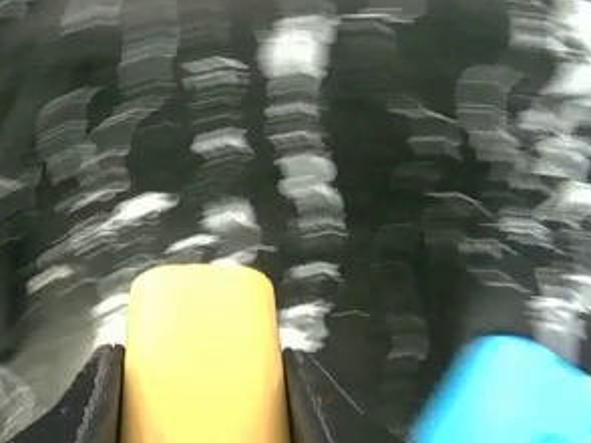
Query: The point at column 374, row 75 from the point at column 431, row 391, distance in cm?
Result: 13.7
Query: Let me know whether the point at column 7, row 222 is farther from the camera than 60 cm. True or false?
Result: False
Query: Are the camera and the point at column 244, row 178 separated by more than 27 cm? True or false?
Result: True
